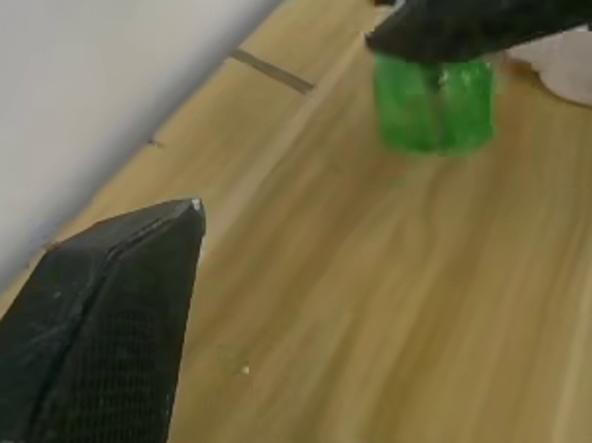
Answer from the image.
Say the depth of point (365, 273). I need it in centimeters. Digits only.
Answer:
30.2
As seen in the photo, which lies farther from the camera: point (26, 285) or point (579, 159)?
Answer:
point (579, 159)
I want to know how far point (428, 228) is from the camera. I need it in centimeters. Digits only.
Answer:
31.6
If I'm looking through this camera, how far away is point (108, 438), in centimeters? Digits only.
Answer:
7.5
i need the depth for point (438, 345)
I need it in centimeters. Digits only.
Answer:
28.3
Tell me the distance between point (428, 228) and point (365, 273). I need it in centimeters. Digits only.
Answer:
3.5
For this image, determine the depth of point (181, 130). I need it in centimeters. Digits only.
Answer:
34.9
